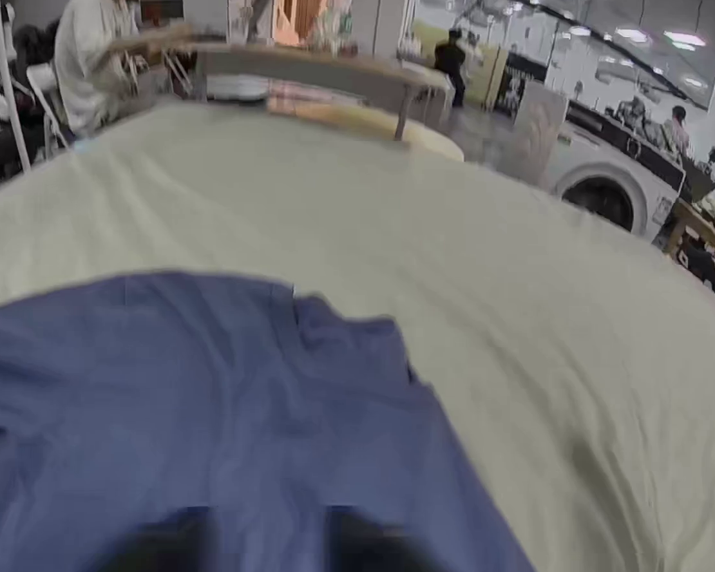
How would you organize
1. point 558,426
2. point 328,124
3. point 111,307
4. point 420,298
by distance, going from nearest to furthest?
point 111,307 < point 558,426 < point 420,298 < point 328,124

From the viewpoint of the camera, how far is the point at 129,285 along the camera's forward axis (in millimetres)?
271

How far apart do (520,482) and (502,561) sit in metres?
0.090

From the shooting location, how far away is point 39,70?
98.0cm

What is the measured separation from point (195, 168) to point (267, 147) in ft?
0.564

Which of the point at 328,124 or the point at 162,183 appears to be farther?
the point at 328,124

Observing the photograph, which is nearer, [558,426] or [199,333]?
[199,333]

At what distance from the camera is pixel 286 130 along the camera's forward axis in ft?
2.524

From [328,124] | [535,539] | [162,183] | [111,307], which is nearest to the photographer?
[535,539]

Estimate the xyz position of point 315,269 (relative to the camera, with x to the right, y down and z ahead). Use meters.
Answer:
(-0.041, -0.017, 0.368)

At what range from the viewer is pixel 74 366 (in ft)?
0.652

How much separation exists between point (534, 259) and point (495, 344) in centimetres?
25.7

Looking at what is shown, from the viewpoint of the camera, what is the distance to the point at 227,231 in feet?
1.268

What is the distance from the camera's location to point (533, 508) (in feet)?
0.745

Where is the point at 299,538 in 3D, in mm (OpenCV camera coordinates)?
(-26, 142, 173)

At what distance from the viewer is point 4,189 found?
15.04 inches

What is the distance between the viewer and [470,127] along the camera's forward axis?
15.484 feet

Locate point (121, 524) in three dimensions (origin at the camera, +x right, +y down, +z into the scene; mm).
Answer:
(-123, 128, 139)

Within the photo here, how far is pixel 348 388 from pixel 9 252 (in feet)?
1.296

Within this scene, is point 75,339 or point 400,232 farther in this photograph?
point 400,232

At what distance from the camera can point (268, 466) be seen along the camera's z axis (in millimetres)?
201

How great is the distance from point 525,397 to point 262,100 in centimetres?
372.2

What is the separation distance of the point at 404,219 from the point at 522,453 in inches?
13.46
